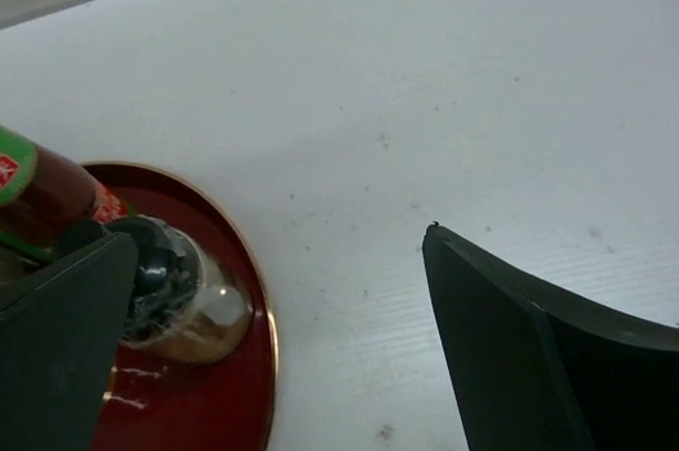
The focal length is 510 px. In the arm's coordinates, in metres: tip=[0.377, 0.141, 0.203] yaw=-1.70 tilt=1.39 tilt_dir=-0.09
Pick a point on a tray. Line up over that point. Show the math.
Tray: pixel (197, 422)
Going straight down, the gripper lands at: (362, 352)
Offset right in the picture ~ -0.102 m
Offset up in the picture ~ -0.035 m
Picture right, in the arm's axes = (cos(yaw), sin(yaw)) = (cos(-1.70), sin(-1.70)) = (-0.129, -0.992)
Picture up, in the arm's axes = (-sin(yaw), cos(yaw)) = (0.992, -0.129)
Move = offset right * picture right + offset up * picture up = -0.102 * (-0.129, -0.992) + (-0.035) * (0.992, -0.129) = (-0.022, 0.106) m
New position = tip + move = (0.377, 0.141) + (-0.022, 0.106) = (0.355, 0.247) m
Distance to move = sqrt((-0.022)**2 + 0.106**2) = 0.108 m
Lined up before moving (within 0.02 m)? 0.108 >= 0.02, so no
